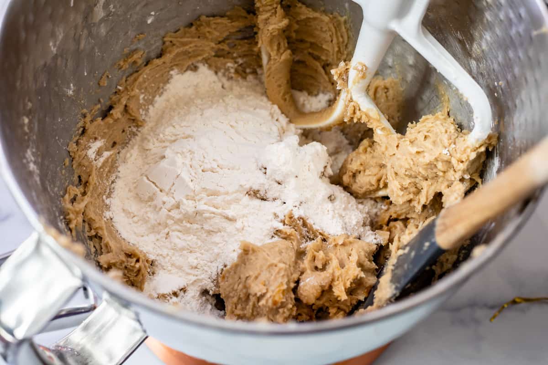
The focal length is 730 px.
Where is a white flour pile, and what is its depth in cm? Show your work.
Location: (218, 182)
Edges: (110, 215), (325, 151)
Span in the image = sqrt((325 - 110)^2 + (215 - 151)^2) = 224 px
Actual span ≈ 10.5 cm
Distance from the camera = focal length * actual span / span in the image = 730 * 10.5 / 224 = 34.2 cm
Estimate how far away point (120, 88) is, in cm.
34.8
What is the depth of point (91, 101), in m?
0.331
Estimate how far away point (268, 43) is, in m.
0.367
